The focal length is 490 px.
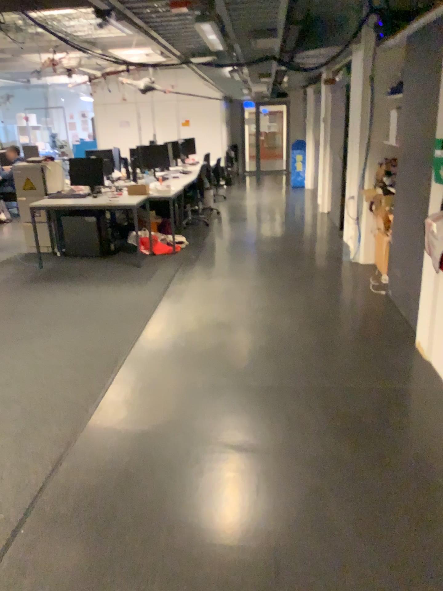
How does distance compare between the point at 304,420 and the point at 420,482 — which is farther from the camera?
the point at 304,420

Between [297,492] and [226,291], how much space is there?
2623 millimetres

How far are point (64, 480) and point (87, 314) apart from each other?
2.09m

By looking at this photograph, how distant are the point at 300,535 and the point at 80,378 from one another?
1.73m

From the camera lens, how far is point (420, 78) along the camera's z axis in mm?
3215

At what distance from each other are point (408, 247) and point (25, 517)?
9.86 feet

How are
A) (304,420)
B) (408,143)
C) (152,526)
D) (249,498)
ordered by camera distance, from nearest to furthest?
(152,526)
(249,498)
(304,420)
(408,143)

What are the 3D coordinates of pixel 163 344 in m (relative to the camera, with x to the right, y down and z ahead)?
(-0.41, 0.40, 3.51)

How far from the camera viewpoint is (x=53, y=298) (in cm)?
453

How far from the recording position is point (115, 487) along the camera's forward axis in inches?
83.5

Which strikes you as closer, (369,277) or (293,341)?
(293,341)

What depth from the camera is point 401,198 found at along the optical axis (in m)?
3.59

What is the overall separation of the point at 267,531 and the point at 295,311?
230cm

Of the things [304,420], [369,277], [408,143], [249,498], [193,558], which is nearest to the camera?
[193,558]

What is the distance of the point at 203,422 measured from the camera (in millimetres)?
2576

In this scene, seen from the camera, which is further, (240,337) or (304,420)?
(240,337)

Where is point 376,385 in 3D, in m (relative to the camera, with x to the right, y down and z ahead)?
(0.91, 0.56, 2.84)

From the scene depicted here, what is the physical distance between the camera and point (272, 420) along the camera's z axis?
2.56m

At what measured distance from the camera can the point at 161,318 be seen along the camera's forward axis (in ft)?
13.0

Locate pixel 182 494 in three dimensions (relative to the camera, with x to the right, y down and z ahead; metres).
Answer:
(-0.16, 0.87, 2.06)

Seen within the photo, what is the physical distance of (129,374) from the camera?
310 cm

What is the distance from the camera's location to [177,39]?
4137mm

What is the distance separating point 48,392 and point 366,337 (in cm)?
217
